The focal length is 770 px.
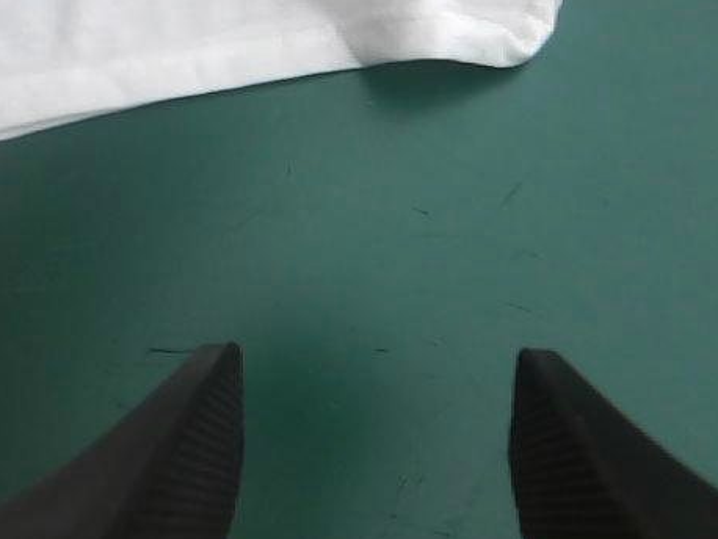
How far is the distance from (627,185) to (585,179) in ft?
0.06

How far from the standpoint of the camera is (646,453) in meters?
0.09

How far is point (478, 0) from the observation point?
1.001ft

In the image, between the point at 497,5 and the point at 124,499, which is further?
the point at 497,5

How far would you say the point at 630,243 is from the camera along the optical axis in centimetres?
30.7

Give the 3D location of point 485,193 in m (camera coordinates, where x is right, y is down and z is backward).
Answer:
(0.050, -0.030, -0.304)

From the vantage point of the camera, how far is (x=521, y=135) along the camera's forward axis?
30.8 cm

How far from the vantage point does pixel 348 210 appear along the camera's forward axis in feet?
0.98

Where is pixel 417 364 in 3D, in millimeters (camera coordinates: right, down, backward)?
(22, 35, -296)

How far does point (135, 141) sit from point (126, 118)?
0.033 ft

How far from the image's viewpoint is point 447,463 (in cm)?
29.3

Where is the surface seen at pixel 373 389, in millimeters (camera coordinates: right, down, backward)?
(6, 44, -293)

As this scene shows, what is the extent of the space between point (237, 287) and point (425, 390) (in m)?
0.08

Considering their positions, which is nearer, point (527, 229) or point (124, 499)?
point (124, 499)

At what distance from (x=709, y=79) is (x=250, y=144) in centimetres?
19.1

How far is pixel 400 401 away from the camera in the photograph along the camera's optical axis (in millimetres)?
294

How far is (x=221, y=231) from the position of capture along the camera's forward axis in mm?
294

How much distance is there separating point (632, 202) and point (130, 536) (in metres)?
0.27

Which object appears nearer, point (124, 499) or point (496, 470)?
point (124, 499)

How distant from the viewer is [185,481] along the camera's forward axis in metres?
0.09

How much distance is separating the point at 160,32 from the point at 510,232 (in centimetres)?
15.9
